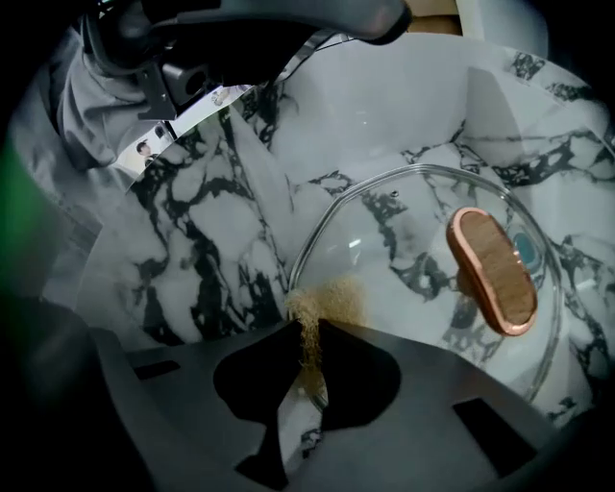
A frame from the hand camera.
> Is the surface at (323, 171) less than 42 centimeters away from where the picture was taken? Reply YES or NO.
YES.
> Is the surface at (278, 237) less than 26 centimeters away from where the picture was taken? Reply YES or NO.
YES.
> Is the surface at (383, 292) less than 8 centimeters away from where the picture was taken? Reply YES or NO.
NO.
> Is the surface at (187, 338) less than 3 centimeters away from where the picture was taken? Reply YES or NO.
NO.
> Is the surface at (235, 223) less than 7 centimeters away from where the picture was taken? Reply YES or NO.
NO.
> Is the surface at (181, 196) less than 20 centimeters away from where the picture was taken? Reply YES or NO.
YES.
